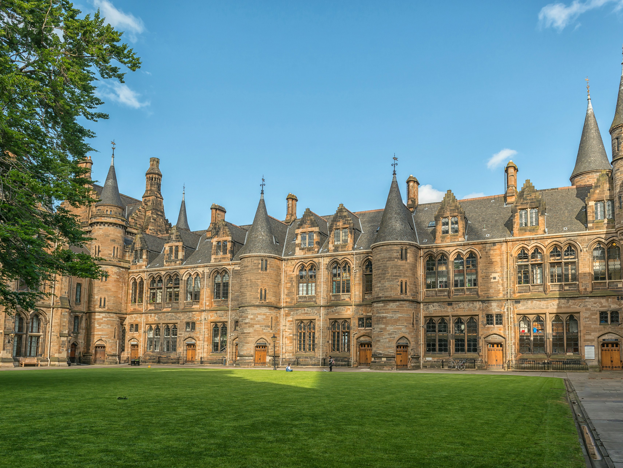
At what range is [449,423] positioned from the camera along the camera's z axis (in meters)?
11.5

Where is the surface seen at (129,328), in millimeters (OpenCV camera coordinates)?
(-18706, 9724, 56308)

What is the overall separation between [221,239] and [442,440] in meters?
44.4

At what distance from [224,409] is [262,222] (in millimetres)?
35983

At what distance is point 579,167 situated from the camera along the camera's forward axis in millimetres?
53387

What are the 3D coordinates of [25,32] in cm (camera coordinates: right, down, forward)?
(-1034, -727, 1974)

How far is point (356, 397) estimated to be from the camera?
55.6ft

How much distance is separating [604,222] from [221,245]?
32.4 metres

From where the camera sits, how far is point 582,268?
1546 inches

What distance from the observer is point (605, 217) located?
1553 inches

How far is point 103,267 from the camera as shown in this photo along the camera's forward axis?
54.7 metres

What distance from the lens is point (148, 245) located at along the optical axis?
2293 inches

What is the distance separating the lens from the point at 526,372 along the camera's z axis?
3598cm

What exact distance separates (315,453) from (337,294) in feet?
126

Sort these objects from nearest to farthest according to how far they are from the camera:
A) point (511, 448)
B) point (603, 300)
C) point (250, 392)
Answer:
point (511, 448) → point (250, 392) → point (603, 300)

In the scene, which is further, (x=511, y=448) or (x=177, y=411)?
(x=177, y=411)

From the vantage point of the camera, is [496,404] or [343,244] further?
[343,244]

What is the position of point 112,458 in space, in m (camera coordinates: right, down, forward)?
(-2.97, 3.35, 8.16)

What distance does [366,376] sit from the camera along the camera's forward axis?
29640 millimetres

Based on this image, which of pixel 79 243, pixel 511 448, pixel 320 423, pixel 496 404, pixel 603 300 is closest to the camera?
pixel 511 448

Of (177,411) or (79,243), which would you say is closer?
(177,411)

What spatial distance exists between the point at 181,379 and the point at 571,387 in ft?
54.9

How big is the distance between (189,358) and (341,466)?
46842 millimetres
